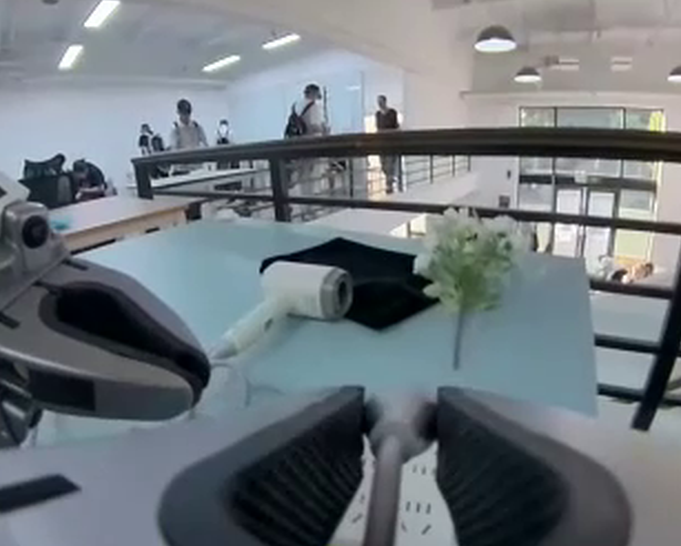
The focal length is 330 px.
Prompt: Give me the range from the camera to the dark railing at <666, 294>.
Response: around 24.8in

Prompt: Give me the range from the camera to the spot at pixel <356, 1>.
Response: around 133.2in

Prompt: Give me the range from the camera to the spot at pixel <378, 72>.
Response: around 188.6in

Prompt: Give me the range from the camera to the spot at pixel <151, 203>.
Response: around 72.1in

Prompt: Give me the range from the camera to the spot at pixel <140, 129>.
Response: around 223.3in

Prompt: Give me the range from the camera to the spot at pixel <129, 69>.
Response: around 201.0in

